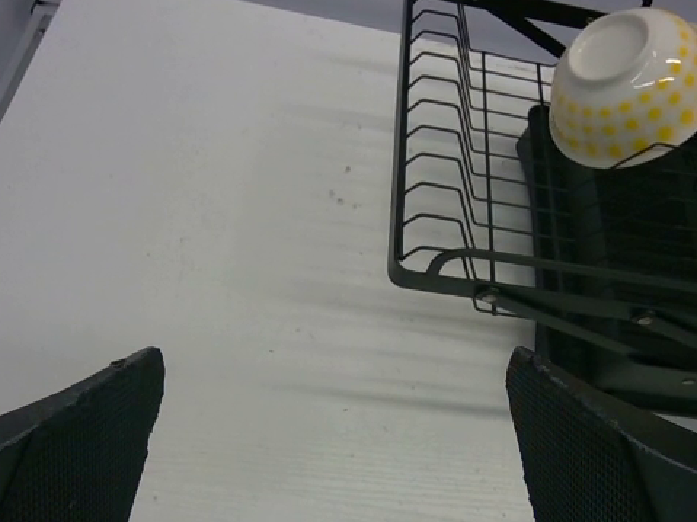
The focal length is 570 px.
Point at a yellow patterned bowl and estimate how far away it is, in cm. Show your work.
Location: (633, 86)
Edge pixels: (618, 12), (648, 160)
Size in the image = sqrt((648 - 618)^2 + (160 - 12)^2) = 151 px
Real size: about 10.4 cm
Depth = focal length * real size / size in the image = 570 * 10.4 / 151 = 39.3 cm
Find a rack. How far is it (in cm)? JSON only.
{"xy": [675, 290], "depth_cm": 31.6}
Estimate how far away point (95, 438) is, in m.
0.111
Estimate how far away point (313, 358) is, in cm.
44.7
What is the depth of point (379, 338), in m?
0.465
